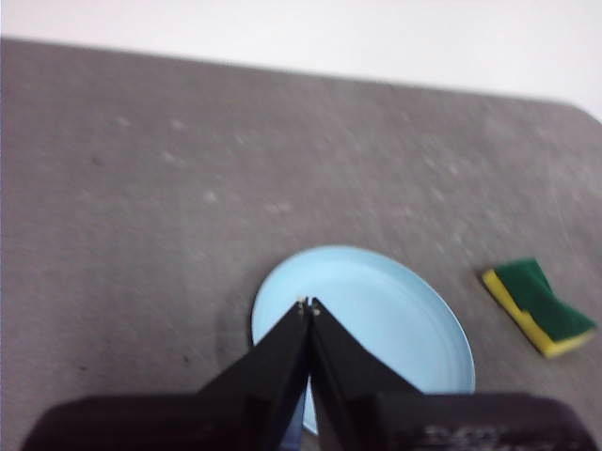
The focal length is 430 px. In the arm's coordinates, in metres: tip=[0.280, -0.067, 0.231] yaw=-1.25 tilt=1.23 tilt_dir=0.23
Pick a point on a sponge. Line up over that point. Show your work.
Sponge: pixel (540, 304)
Spot straight below the gripper: below the image
Offset right in the image ≈ 0.292 m
Offset up in the image ≈ 0.198 m
Image right, in the arm's axes = (cos(yaw), sin(yaw)) = (cos(-1.25), sin(-1.25)) = (0.315, -0.949)
Image up, in the arm's axes = (-sin(yaw), cos(yaw)) = (0.949, 0.315)
Move = offset right · image right + offset up · image up = 0.292 · (0.315, -0.949) + 0.198 · (0.949, 0.315) = (0.280, -0.215) m
Target = tip + move = (0.280, -0.067) + (0.280, -0.215) = (0.560, -0.282) m
Distance to move = √(0.280² + (-0.215)²) = 0.353 m
Lined up before the move (within 0.02 m)? 0.353 ≥ 0.02, so no
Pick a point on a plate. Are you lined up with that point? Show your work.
Plate: pixel (385, 325)
Spot straight below the gripper: below the image
Offset right in the image ≈ 0.131 m
Offset up in the image ≈ 0.167 m
Image right, in the arm's axes = (cos(yaw), sin(yaw)) = (cos(-1.25), sin(-1.25)) = (0.315, -0.949)
Image up, in the arm's axes = (-sin(yaw), cos(yaw)) = (0.949, 0.315)
Move = offset right · image right + offset up · image up = 0.131 · (0.315, -0.949) + 0.167 · (0.949, 0.315) = (0.200, -0.072) m
Target = tip + move = (0.280, -0.067) + (0.200, -0.072) = (0.480, -0.139) m
Distance to move = √(0.200² + (-0.072)²) = 0.213 m
Lined up (within 0.02 m)? 0.213 ≥ 0.02, so no
